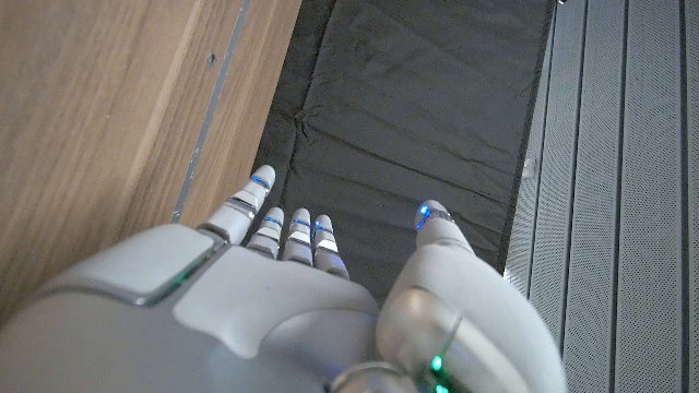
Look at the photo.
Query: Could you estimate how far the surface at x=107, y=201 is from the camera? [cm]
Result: around 15.8 centimetres
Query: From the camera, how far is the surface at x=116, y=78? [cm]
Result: around 14.1 centimetres
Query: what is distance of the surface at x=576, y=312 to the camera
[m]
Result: around 1.196 metres
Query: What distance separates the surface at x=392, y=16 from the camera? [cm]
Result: around 74.0 centimetres
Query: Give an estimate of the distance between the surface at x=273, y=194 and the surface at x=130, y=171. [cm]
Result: around 44.2 centimetres
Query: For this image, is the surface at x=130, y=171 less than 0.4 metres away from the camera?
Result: yes
